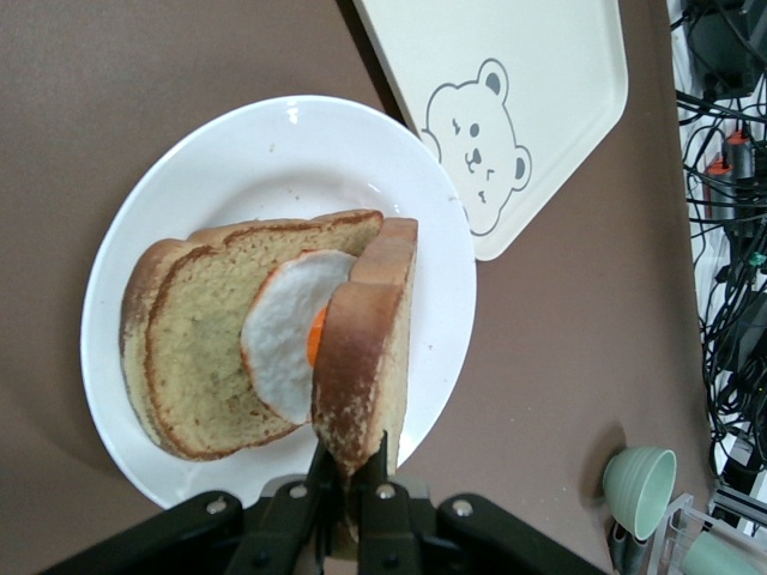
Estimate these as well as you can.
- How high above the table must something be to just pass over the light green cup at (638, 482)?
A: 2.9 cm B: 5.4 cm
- B
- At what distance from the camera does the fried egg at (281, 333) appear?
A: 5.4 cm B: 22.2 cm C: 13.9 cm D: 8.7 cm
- B
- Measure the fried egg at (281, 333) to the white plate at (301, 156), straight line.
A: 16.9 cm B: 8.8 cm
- B
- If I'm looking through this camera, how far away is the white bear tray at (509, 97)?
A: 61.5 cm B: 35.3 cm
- B
